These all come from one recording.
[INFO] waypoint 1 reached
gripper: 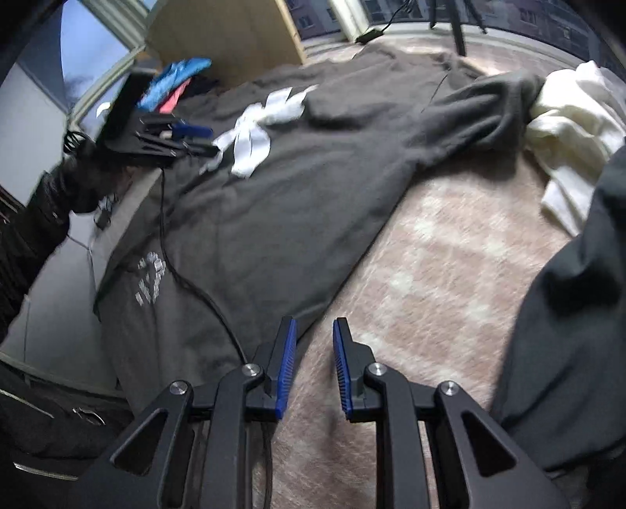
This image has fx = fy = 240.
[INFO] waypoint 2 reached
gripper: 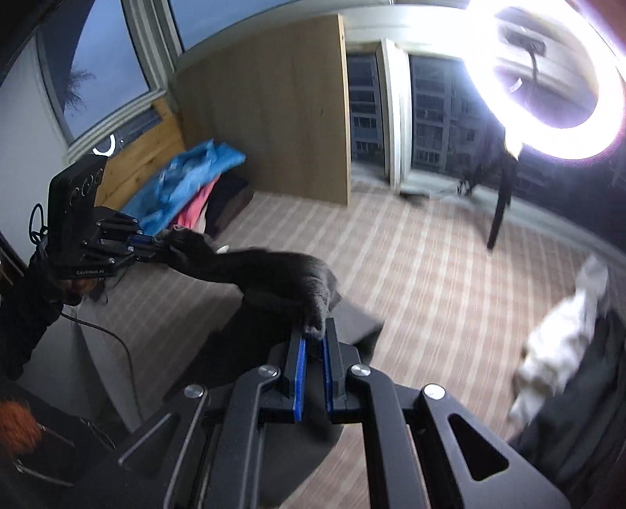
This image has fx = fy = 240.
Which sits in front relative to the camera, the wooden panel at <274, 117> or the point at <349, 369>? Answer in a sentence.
From the camera's viewpoint, the closer of the wooden panel at <274, 117> and the point at <349, 369> is the point at <349, 369>.
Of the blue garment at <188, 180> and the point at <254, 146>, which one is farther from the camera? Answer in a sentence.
Between the point at <254, 146> and the blue garment at <188, 180>, the greater distance from the camera belongs to the point at <254, 146>.
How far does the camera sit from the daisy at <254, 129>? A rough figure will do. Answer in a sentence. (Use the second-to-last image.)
From where the picture was taken, the daisy at <254, 129> is about 259 mm away.
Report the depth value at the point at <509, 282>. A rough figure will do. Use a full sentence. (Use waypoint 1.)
The distance between the camera and the point at <509, 282> comes out to 92 mm.
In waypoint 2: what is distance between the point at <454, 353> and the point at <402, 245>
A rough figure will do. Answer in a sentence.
The Euclidean distance from the point at <454, 353> to the point at <402, 245> measures 206 mm.
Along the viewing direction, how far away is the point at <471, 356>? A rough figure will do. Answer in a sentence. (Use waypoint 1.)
Measured from the camera, the point at <471, 356> is 88 mm away.
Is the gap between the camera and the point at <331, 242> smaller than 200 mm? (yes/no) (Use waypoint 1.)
yes
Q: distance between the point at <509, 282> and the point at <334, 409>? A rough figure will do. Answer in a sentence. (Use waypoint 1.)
In the real scene, the point at <509, 282> and the point at <334, 409> are separated by 111 mm, point to point.
